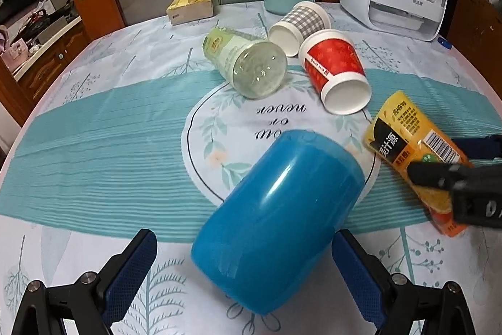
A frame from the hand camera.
For the blue cup located at x=258, y=247 to get to the tissue box located at x=182, y=10, it must be dragged across the image to the left.
Compared with the tissue box located at x=182, y=10, the red paper cup located at x=328, y=58 sits to the right in the photo.
Looking at the image, the red paper cup located at x=328, y=58 is positioned relative to the blue cup located at x=258, y=247 in this vertical direction: up.
The way the tissue box located at x=182, y=10 must go, vertically in the frame, to land at the blue cup located at x=258, y=247 is down.
